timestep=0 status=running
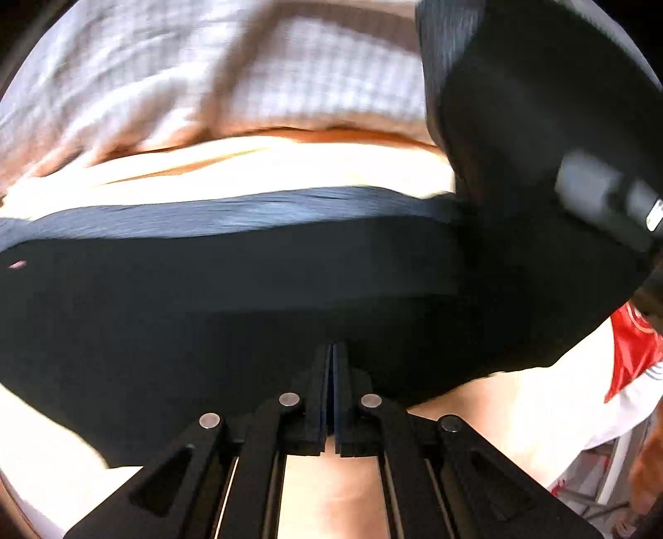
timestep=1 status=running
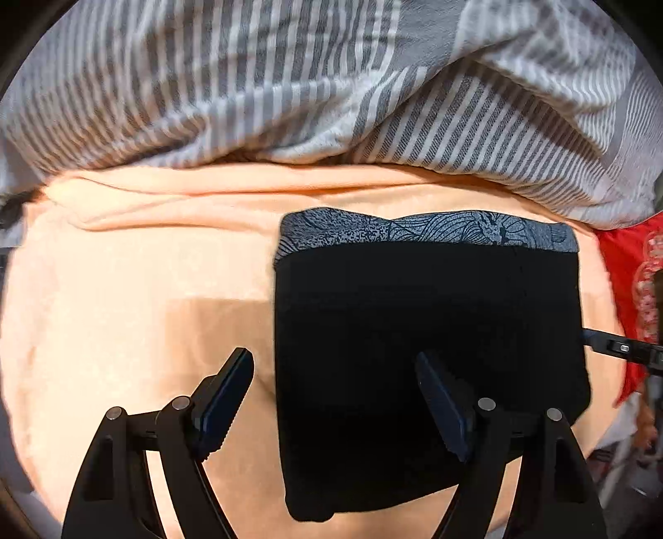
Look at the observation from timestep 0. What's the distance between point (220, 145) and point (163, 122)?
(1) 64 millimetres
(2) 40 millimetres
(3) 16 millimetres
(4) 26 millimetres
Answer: 1
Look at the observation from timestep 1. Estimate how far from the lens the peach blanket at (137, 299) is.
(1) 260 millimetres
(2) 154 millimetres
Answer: 2
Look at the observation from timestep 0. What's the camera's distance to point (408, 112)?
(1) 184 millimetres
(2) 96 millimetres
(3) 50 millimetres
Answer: 1
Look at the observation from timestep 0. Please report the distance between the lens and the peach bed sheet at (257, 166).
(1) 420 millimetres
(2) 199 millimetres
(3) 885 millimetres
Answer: 2
